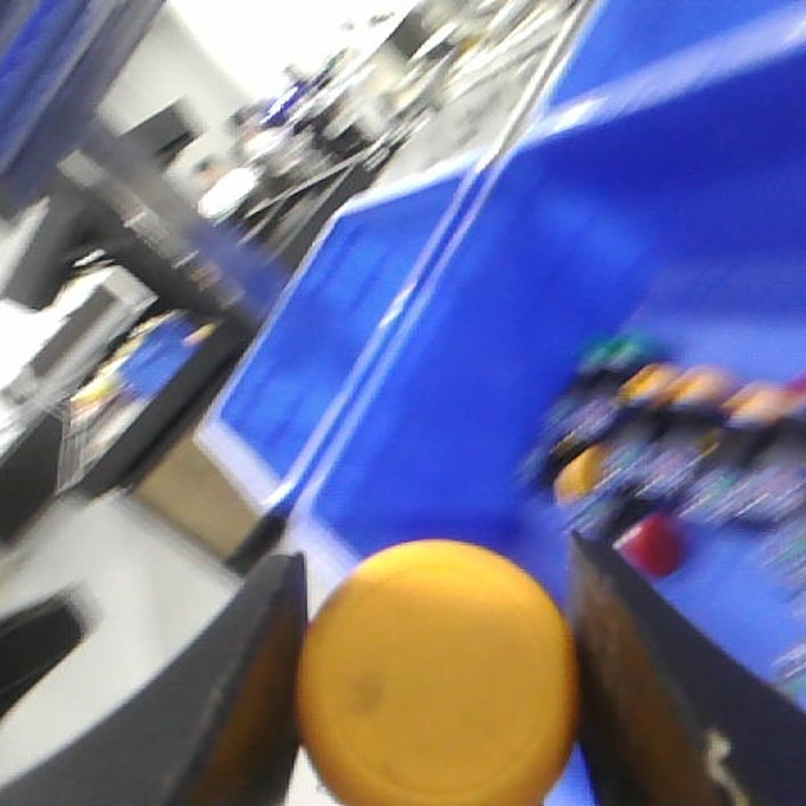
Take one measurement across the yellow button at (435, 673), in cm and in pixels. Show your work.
Real size ≈ 3.5 cm
Edges: (299, 673), (576, 673)
Size in the image = 576 - 299 = 277 px
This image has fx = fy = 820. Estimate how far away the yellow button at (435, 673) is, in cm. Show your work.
Depth = focal length · real size / size in the image = 820 · 3.5 / 277 = 10.4 cm
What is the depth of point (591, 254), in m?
0.645
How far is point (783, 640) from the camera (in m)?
0.384
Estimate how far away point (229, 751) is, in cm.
7.6
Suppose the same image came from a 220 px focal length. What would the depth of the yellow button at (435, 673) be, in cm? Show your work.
Depth = focal length · real size / size in the image = 220 · 3.5 / 277 = 2.8 cm
